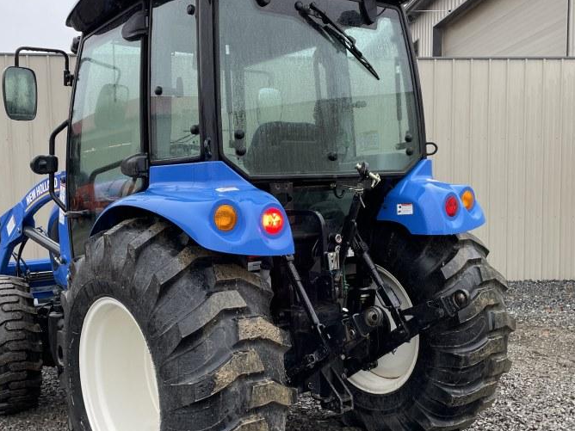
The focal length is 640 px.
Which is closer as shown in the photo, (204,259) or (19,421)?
(204,259)

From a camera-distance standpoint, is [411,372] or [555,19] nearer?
[411,372]

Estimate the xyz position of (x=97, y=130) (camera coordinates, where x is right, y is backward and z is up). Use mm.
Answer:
(-948, -3227, 424)

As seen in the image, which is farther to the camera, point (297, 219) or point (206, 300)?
point (297, 219)

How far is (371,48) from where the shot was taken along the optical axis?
3017 millimetres

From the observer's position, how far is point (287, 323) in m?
2.71

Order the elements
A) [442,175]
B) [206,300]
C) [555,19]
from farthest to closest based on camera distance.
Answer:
[555,19] → [442,175] → [206,300]

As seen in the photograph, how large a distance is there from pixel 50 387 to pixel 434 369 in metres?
2.65

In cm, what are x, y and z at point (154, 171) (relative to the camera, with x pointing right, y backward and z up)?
(-55, -267, 18)

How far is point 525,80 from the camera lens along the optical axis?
8105 mm

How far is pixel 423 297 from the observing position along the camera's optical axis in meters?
2.86

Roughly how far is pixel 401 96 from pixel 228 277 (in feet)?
4.67

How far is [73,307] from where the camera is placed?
2.56 metres

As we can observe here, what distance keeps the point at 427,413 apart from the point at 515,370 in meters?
1.96

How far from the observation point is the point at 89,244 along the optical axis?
2507mm

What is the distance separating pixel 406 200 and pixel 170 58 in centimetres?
118

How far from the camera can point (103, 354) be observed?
2.60 meters

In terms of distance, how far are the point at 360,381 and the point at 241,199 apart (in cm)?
147

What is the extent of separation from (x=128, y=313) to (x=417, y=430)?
1.49m

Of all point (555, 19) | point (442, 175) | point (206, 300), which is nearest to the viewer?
point (206, 300)

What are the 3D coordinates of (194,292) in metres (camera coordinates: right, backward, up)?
(-0.30, -2.09, -0.25)

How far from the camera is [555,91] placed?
8130mm

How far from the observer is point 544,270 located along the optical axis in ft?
27.0
